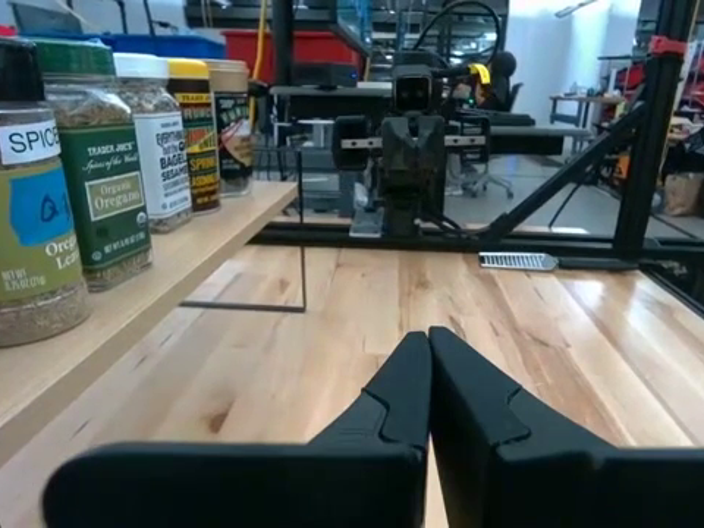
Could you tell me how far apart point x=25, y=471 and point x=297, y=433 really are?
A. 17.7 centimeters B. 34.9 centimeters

A.

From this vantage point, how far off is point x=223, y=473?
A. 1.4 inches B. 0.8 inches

A.

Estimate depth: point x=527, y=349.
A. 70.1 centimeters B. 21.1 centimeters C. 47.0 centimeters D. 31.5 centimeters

C.

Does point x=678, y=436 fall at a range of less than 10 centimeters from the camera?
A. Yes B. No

B.

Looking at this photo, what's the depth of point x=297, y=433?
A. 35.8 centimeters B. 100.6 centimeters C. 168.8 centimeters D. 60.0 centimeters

A.

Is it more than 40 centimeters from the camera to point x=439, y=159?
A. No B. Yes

B.

